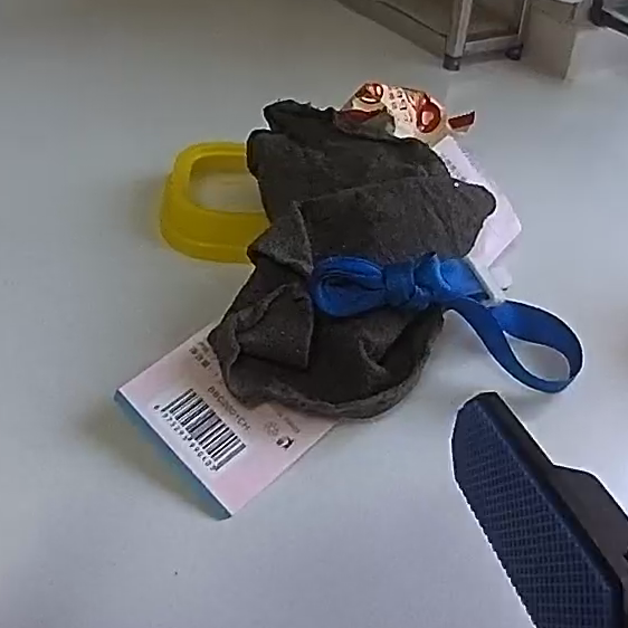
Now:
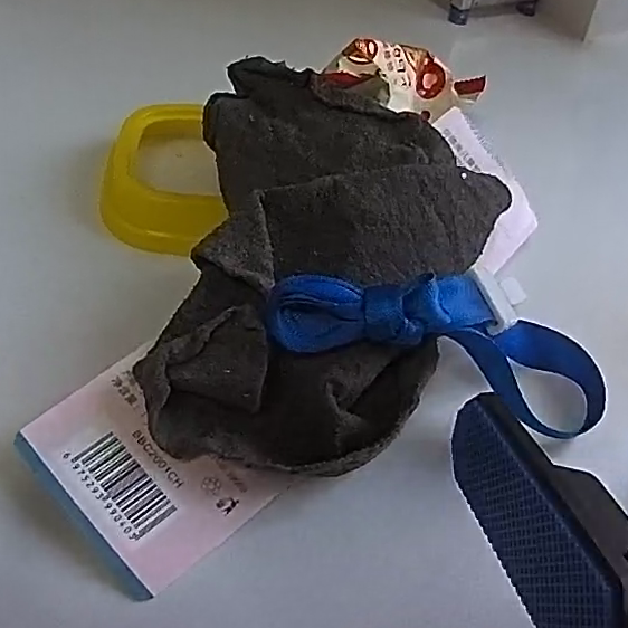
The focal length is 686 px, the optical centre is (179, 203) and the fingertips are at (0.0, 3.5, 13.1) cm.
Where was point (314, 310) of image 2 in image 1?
[346, 283]
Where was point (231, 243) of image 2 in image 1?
[279, 239]
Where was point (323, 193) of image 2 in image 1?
[347, 201]
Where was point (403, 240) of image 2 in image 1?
[411, 233]
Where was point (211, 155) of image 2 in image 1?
[253, 181]
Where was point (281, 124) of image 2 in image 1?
[310, 151]
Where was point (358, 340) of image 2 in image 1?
[380, 305]
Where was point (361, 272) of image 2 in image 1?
[380, 255]
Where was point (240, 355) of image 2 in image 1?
[292, 321]
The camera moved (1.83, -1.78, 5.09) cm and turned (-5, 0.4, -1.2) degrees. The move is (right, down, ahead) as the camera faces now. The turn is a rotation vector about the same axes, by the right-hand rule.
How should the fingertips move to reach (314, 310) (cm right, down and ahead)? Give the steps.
In image 1: (346, 283)
Lens distortion: small
Corrected for the turn = (346, 283) rotated by (5, -0.4, 1.2) degrees = (339, 226)
Shift in y = 226 - 310 = -84 px
Pixels from centre = 226 - 203 = 23 px
Depth = (focal length × move down - pixels from centre × move ahead) / shift = (686 × (-1.78) - 23 × 5.09) / (-84) = (-1221.08 - 117.07) / (-84) = -1338.15 / (-84) = 15.9 cm
Right of the camera = (x - centre x) × depth / focal length = (314 - 179) × 15.9 / 686 = 3.1 cm
Down from the camera = (y - centre y) × depth / focal length = (310 - 203) × 15.9 / 686 = 2.5 cm
From the fingertips = (right, down, depth) - fingertips = (3.1, 2.5, 15.9) - (0.0, 3.5, 13.1) = (3.1, -1.0, 2.8) cm
Would closing now pinch that exact spot? no
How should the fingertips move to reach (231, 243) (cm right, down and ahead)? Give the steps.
In image 1: (279, 239)
Lens distortion: small
Corrected for the turn = (279, 239) rotated by (5, -0.4, 1.2) degrees = (274, 181)
Shift in y = 181 - 243 = -62 px
Pixels from centre = 181 - 203 = -22 px
Depth = (focal length × move down - pixels from centre × move ahead) / shift = (686 × (-1.78) - (-22) × 5.09) / (-62) = (-1221.08 - (-111.98)) / (-62) = -1109.1 / (-62) = 17.9 cm
Right of the camera = (x - centre x) × depth / focal length = (231 - 179) × 17.9 / 686 = 1.4 cm
Down from the camera = (y - centre y) × depth / focal length = (243 - 203) × 17.9 / 686 = 1.0 cm
From the fingertips = (right, down, depth) - fingertips = (1.4, 1.0, 17.9) - (0.0, 3.5, 13.1) = (1.4, -2.5, 4.8) cm
Would closing now pinch that exact spot? no
